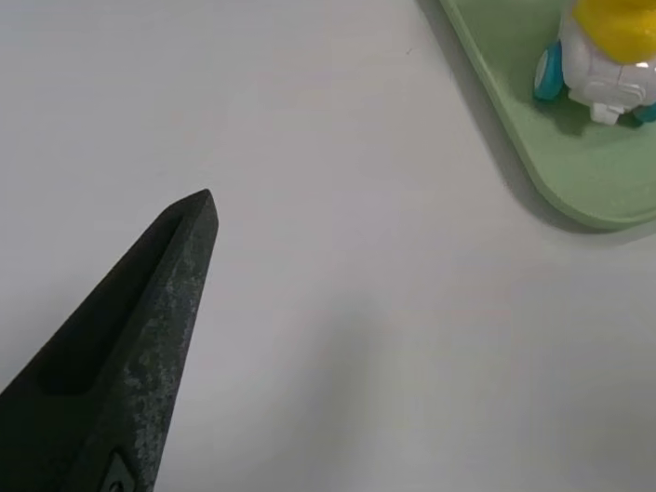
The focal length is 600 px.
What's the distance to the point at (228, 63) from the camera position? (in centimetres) About 27.5 centimetres from the camera.
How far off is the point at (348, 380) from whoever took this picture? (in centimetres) Maybe 21.7 centimetres.
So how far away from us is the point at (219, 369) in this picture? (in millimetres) Roughly 220 millimetres.
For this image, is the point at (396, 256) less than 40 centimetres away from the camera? yep
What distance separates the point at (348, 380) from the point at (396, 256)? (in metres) Roughly 0.052 metres.
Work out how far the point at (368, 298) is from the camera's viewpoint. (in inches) It's roughly 9.1 inches from the lens.
